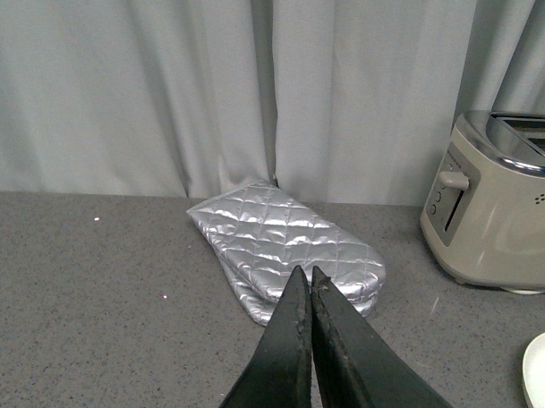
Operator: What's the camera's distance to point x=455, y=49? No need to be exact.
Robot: 47cm
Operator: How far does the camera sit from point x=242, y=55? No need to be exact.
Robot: 47cm
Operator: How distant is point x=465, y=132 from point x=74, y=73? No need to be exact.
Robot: 53cm
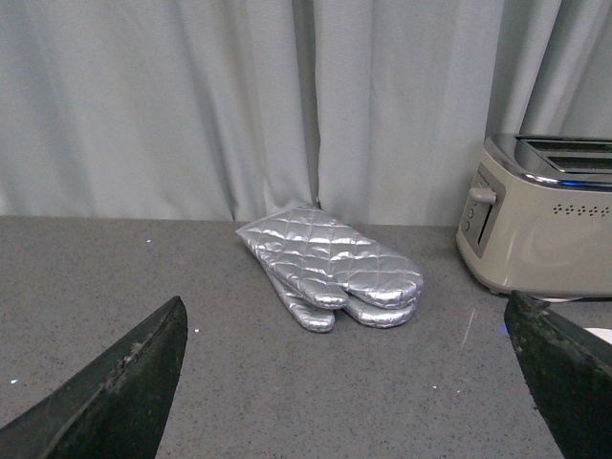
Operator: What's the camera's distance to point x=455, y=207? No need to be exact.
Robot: 66cm
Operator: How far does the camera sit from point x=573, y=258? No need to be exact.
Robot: 47cm
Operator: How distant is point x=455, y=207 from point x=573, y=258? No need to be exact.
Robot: 22cm
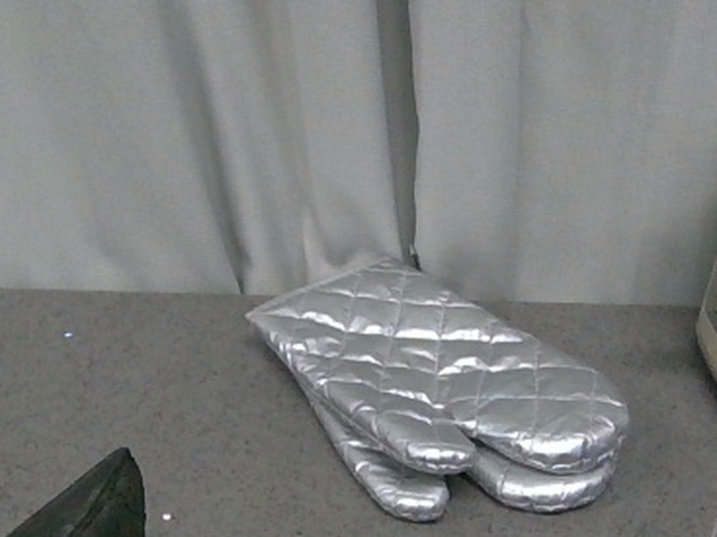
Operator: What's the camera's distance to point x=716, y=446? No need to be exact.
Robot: 52cm
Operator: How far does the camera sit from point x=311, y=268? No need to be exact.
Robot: 69cm
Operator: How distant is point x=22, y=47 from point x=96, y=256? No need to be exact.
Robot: 18cm
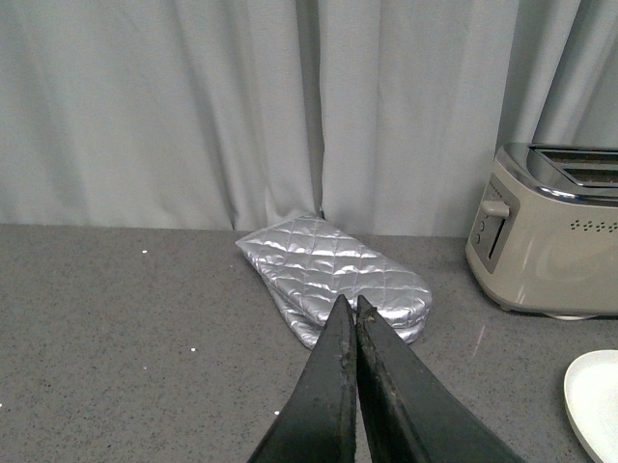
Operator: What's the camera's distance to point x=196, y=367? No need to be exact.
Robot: 43cm
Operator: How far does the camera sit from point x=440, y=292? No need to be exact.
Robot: 54cm
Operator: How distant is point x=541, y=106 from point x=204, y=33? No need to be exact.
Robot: 48cm
